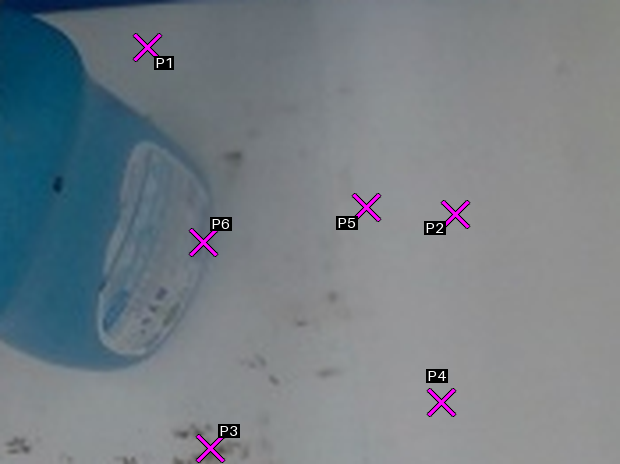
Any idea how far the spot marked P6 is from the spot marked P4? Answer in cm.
12cm
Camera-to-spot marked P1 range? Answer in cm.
37cm
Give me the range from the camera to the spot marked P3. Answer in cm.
33cm
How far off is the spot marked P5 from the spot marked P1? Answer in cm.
12cm
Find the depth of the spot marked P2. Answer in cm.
34cm
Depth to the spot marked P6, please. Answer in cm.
33cm
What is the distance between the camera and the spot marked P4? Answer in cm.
32cm
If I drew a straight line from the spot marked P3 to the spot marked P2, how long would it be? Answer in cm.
14cm
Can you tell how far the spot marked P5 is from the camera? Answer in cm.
34cm
